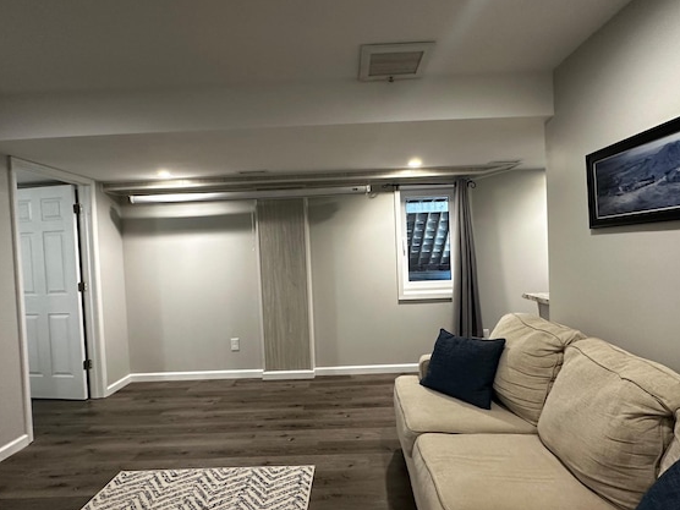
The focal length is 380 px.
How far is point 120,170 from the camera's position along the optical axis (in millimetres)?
3513

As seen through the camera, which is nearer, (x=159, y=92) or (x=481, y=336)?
(x=159, y=92)

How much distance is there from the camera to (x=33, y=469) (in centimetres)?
257

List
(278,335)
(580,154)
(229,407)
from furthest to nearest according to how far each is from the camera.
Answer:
(278,335) > (229,407) > (580,154)

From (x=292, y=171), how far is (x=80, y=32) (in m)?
2.16

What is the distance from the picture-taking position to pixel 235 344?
14.3ft

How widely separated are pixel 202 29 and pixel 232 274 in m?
2.91

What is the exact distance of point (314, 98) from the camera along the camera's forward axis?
2.40m

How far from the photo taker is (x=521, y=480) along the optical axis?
4.64 feet

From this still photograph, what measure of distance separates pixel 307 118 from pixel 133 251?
120 inches

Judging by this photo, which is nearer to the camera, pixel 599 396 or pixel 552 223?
pixel 599 396

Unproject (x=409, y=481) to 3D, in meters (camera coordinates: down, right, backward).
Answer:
(1.34, 0.41, -2.24)

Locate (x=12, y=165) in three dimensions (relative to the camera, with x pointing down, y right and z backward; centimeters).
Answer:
(-66, -243, -289)

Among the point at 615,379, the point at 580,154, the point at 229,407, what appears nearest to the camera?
the point at 615,379

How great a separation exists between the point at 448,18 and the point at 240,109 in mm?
1297

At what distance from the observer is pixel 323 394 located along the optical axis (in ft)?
12.2

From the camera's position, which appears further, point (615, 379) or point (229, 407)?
point (229, 407)

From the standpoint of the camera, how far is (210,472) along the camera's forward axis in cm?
240

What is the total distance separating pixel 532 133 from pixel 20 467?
425cm

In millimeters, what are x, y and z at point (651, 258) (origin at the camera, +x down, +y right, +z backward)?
(17, 1363, -1657)

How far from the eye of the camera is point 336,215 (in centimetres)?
432

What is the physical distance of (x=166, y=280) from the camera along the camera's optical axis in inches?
173

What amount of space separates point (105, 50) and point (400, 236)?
10.2ft
